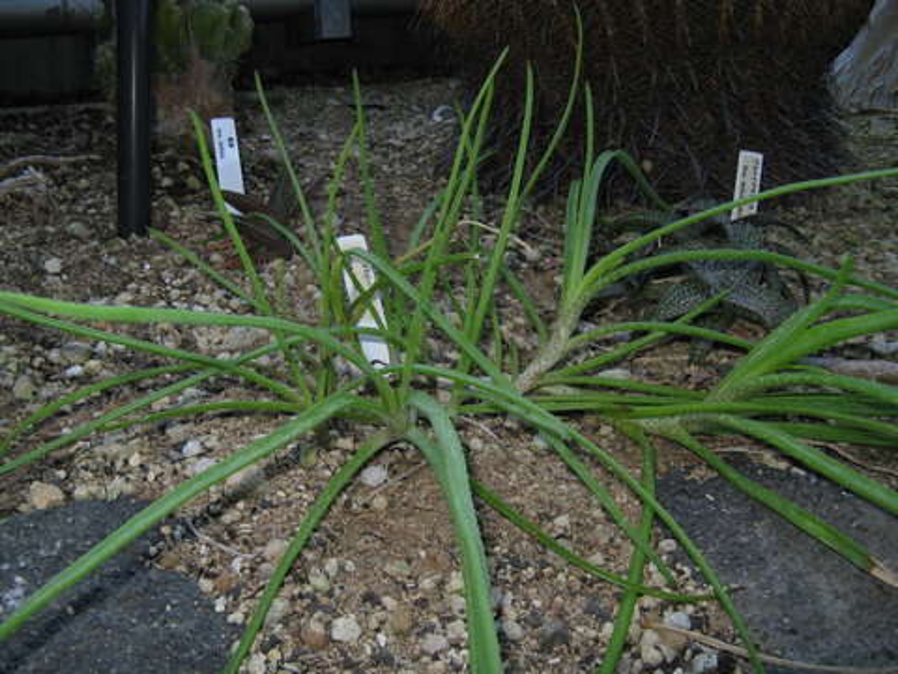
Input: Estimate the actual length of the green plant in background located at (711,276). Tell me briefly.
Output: Probably 181 millimetres.
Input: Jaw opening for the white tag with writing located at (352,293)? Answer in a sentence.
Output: That'd be about 22 millimetres.
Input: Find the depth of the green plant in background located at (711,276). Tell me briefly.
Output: Roughly 1183 millimetres from the viewpoint.
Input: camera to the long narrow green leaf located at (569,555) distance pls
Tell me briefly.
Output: Looks like 913 millimetres.
